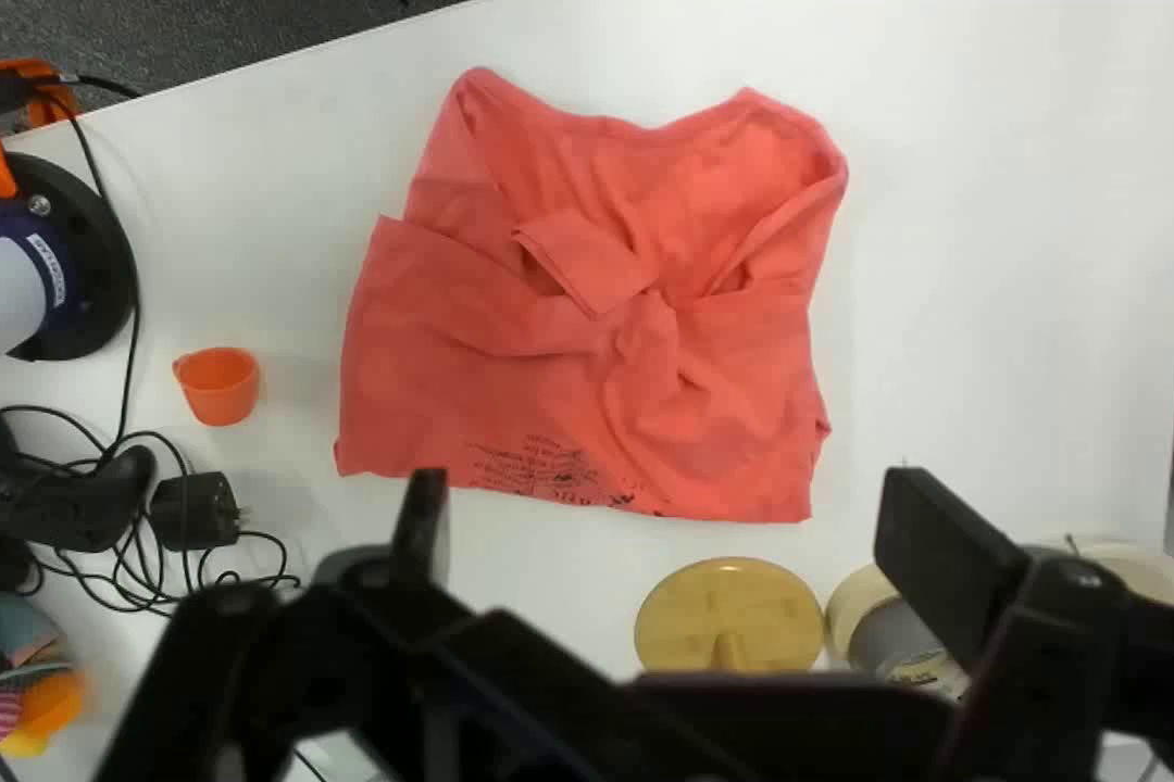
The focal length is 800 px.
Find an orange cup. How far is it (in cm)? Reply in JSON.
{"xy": [221, 392], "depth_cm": 59.5}
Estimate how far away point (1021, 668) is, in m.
0.089
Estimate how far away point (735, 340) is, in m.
0.582
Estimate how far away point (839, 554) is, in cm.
67.9
